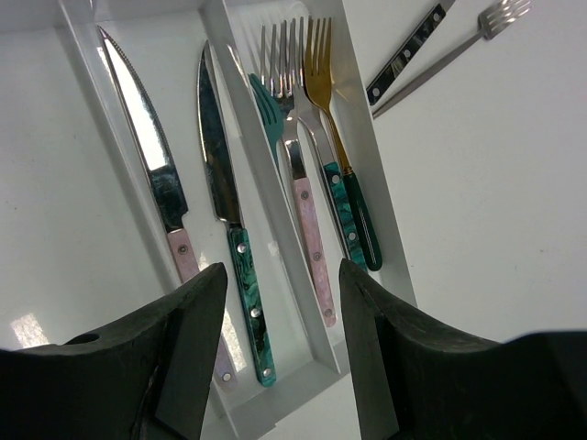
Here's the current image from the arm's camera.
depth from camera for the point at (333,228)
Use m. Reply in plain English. Its depth is about 0.280 m.
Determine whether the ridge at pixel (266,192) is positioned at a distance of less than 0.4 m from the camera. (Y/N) Y
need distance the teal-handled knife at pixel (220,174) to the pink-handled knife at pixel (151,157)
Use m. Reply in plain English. Best guess: 0.043 m.
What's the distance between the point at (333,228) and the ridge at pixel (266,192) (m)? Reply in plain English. About 0.062 m apart.
